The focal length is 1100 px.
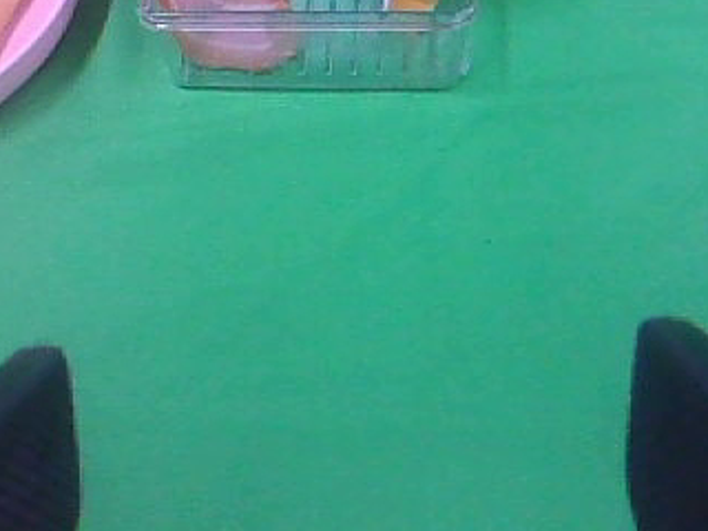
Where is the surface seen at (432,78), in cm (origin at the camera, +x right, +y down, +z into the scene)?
(3.2, -7.6, 44.6)

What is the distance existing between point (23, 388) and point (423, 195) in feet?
1.074

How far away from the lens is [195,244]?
16.46 inches

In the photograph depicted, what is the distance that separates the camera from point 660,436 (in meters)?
0.113

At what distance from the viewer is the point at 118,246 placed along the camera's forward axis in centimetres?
42.0

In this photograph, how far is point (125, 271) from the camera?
16.29 inches

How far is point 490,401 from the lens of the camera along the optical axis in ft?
1.244

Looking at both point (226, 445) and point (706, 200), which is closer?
point (226, 445)

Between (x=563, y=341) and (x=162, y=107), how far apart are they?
189mm

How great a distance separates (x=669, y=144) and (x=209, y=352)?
7.65 inches

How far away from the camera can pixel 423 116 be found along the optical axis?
1.465 feet

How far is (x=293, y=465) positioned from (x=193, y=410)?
0.040 metres

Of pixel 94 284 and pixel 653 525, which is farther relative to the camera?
pixel 94 284

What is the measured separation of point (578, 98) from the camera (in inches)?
17.62

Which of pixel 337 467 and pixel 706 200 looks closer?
pixel 337 467

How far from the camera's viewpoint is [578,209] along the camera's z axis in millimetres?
419

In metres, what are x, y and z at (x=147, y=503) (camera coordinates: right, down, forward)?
(-0.066, 0.075, 0.367)

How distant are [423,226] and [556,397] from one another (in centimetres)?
8.1

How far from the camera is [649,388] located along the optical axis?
0.115 meters

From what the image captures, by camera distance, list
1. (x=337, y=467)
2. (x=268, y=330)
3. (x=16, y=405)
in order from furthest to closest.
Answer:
(x=268, y=330)
(x=337, y=467)
(x=16, y=405)

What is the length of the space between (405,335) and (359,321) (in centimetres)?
1.7

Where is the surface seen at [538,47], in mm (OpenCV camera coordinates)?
(79, -92, 463)

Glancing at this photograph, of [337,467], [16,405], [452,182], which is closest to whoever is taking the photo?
[16,405]
